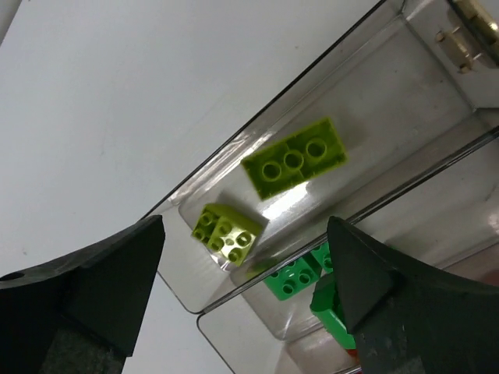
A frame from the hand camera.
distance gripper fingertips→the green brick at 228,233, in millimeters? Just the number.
84
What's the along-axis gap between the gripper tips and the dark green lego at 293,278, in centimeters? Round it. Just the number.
1
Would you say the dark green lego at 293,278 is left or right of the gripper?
right
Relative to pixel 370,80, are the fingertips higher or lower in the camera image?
lower
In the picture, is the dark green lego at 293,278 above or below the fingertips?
below
